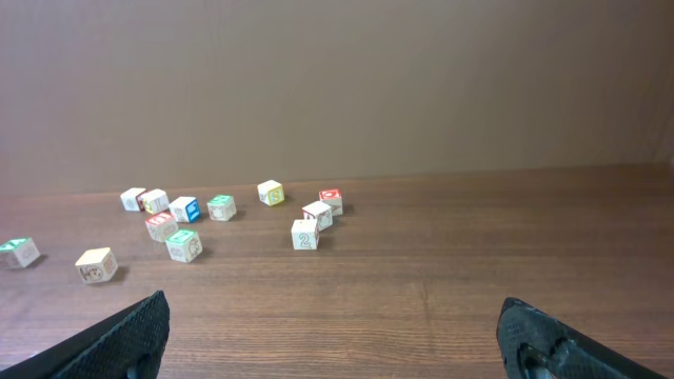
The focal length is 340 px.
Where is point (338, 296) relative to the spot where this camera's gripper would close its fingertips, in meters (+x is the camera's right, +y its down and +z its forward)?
(0.005, 0.080, 0.268)

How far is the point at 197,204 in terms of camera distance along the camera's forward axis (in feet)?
1.773

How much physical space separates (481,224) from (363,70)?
29.6 cm

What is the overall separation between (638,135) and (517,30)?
0.286m

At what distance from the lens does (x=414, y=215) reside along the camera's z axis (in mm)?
501

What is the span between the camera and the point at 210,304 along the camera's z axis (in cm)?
36.6

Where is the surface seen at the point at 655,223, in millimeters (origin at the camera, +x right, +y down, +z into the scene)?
(413, 45, 434)

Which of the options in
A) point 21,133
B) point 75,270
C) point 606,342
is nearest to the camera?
point 606,342

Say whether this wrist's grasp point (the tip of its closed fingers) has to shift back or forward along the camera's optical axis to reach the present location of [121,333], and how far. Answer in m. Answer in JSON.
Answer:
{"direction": "back", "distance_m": 0.021}

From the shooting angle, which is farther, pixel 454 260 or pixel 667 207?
pixel 667 207

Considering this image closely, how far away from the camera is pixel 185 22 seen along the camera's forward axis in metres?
0.528

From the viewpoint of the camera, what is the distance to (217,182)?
64.9cm

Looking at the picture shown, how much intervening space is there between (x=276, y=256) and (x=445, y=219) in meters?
0.240

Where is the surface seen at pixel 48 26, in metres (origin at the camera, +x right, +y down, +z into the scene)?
(-0.454, -0.258, 0.540)

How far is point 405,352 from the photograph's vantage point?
0.968 feet

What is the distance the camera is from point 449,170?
2.017ft

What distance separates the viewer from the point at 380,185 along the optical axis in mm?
598

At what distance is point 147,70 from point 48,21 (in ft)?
0.527

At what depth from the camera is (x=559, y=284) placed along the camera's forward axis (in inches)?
13.87

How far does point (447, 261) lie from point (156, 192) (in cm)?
47.2

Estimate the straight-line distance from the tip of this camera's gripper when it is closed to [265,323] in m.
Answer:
0.270

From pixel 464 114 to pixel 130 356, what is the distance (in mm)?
584

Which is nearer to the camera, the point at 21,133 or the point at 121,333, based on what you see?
the point at 121,333

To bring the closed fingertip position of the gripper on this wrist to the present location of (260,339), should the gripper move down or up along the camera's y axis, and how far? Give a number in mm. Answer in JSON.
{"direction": "down", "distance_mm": 107}

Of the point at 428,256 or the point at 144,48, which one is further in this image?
the point at 144,48

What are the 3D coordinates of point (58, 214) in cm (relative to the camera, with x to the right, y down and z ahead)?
(-48.5, 4.5, 59.5)

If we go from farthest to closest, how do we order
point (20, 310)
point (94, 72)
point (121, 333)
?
point (94, 72), point (20, 310), point (121, 333)
